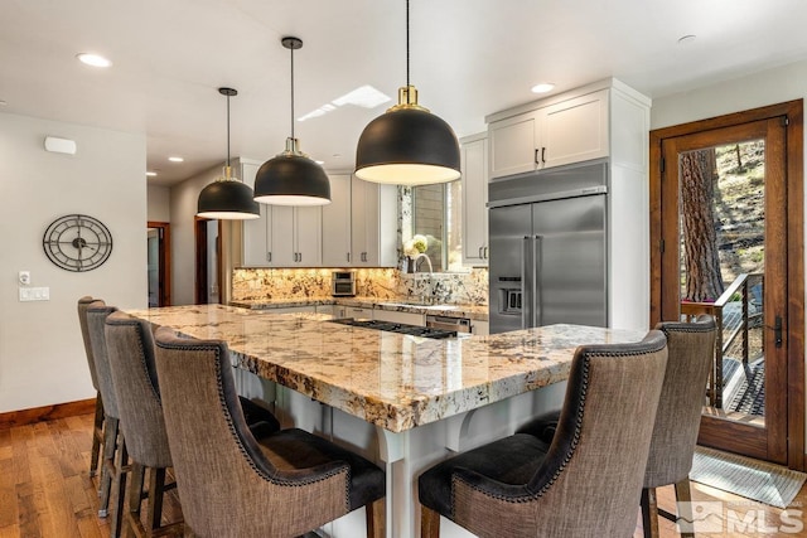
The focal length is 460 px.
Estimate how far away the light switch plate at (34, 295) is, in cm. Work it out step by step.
Edge pixels: (19, 294), (50, 293)
Real size: about 27.1 cm
Size in pixels = sqrt((50 - 19)^2 + (294 - 293)^2) = 31 px
Depth = focal length * real size / size in pixels = 460 * 27.1 / 31 = 402.1 cm
